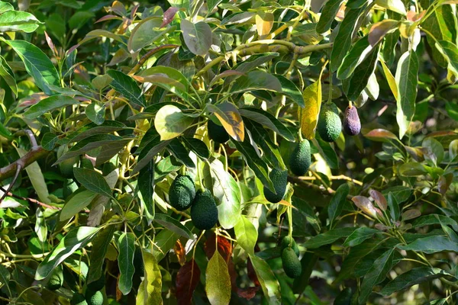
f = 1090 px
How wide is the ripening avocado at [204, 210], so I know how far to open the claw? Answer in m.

0.06 m

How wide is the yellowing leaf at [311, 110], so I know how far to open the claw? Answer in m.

0.05 m

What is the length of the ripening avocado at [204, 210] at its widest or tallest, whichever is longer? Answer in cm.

9 cm

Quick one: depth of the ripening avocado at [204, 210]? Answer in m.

2.63 m

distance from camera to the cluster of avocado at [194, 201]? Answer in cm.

267 cm

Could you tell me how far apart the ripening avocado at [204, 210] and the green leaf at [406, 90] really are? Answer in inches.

22 in

